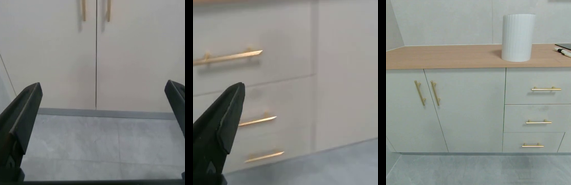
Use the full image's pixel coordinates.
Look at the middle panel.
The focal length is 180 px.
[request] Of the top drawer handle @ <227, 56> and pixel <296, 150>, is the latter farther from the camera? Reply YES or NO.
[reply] YES
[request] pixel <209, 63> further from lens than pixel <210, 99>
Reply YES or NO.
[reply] NO
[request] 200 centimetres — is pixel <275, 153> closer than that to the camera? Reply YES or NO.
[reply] YES
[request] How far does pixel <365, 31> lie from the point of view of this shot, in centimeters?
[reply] Pixel <365, 31> lies at roughly 45.5 centimetres from the camera.
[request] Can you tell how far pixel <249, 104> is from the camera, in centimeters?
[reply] The distance from the camera to pixel <249, 104> is 54.7 centimetres.
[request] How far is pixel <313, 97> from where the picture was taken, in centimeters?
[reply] Pixel <313, 97> sits 58.2 centimetres from the camera.
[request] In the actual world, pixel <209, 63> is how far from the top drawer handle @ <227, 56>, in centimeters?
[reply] The top drawer handle @ <227, 56> lies at a distance from pixel <209, 63> of about 4.5 centimetres.
